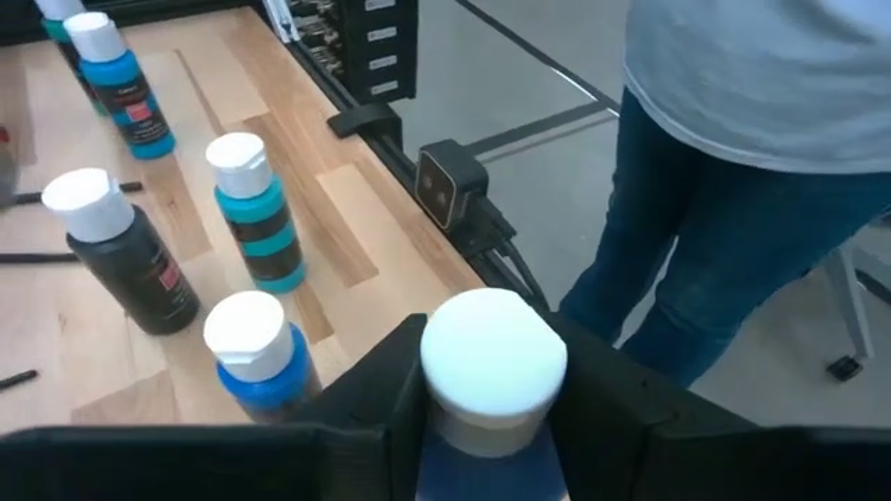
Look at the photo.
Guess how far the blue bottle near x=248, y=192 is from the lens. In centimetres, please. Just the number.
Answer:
22.3
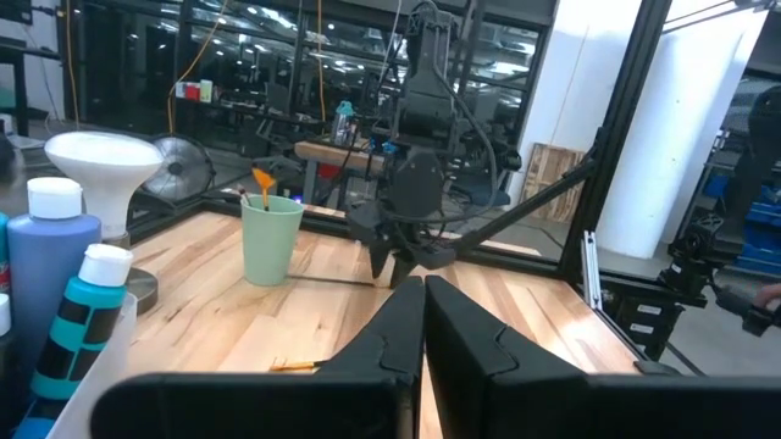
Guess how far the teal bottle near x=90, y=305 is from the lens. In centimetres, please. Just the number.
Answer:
25.1
